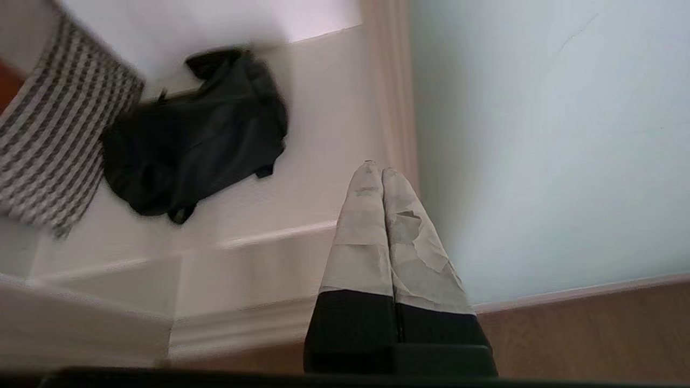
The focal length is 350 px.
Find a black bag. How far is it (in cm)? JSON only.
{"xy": [195, 140], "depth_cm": 57.3}
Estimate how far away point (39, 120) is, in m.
0.594
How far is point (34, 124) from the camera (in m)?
0.588
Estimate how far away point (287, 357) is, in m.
0.984
